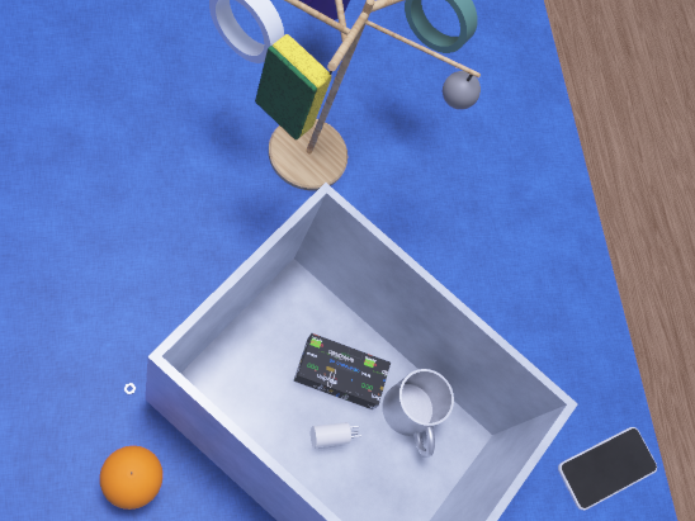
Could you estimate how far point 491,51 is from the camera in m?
1.41

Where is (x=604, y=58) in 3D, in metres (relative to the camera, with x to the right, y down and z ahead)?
(0.759, -0.596, 2.426)

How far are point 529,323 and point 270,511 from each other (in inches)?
19.07

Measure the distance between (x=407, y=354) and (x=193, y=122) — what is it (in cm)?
47.1

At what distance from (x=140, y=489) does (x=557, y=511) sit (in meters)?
0.58

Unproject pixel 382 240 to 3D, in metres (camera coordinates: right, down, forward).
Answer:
(0.042, -0.024, 0.975)

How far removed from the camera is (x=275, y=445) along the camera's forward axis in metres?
1.07

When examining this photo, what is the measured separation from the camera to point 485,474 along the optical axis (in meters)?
1.02

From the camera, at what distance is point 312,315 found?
3.774ft

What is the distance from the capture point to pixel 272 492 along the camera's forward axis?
36.56 inches

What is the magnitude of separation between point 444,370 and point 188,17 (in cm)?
68.3

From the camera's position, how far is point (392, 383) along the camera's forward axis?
114.2 centimetres

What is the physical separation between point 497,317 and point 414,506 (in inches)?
12.34

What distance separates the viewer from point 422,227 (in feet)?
4.10

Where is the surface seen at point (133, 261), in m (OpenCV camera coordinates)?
(-0.296, 0.002, 1.118)

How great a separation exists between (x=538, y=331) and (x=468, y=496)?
321mm

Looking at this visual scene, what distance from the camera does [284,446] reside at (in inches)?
42.22

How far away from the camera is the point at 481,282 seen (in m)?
1.24
